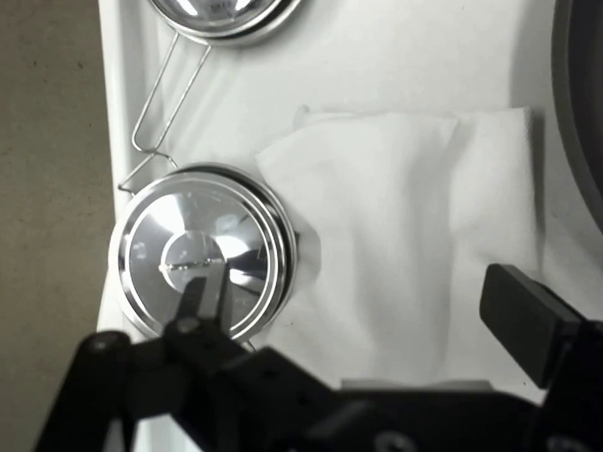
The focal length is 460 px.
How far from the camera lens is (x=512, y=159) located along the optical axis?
24.6 centimetres

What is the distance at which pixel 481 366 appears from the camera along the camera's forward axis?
27.1 cm

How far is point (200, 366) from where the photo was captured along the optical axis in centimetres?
10.1

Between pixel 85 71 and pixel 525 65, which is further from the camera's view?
pixel 85 71

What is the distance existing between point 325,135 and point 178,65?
0.108 m

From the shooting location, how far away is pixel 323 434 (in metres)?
0.076

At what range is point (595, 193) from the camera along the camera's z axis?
0.663ft

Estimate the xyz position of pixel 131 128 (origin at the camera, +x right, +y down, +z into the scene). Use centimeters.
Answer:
(-10.5, -6.0, 27.7)

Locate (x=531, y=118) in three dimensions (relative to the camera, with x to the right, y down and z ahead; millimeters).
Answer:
(117, -55, 246)

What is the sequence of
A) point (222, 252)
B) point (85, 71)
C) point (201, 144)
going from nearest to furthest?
1. point (222, 252)
2. point (201, 144)
3. point (85, 71)

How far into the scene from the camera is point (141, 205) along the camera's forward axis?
0.858 ft

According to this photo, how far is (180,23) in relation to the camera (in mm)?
260

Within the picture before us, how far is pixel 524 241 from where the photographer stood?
25.7 centimetres

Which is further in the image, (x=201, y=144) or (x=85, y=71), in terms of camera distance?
(x=85, y=71)

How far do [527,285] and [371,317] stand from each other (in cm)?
14.2

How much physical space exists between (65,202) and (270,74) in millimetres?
1045

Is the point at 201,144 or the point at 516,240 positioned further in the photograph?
the point at 201,144

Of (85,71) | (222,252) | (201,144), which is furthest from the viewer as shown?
(85,71)

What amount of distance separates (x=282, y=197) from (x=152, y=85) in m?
0.113

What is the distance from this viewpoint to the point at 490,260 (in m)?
0.264

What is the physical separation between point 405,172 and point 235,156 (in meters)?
0.104

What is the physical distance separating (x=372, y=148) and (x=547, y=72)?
3.86 inches

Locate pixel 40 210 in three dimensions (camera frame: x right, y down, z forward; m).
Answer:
(-0.683, -0.040, 1.160)
